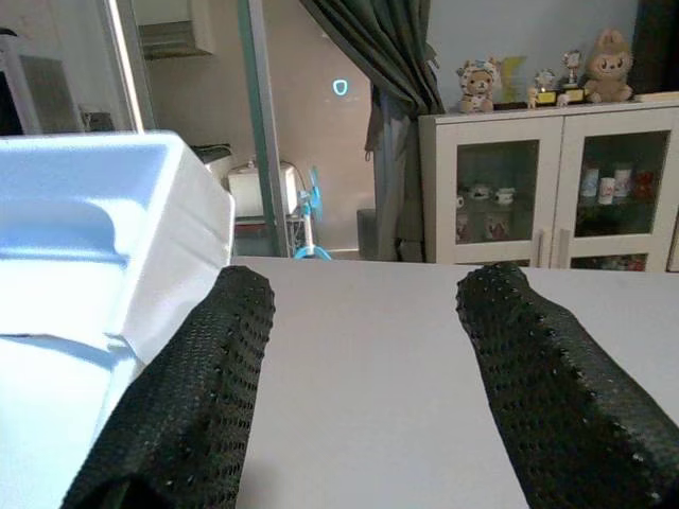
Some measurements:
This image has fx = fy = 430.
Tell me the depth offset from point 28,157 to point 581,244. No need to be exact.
95 centimeters

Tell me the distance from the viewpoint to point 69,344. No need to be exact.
17 centimeters

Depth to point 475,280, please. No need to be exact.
10 centimeters

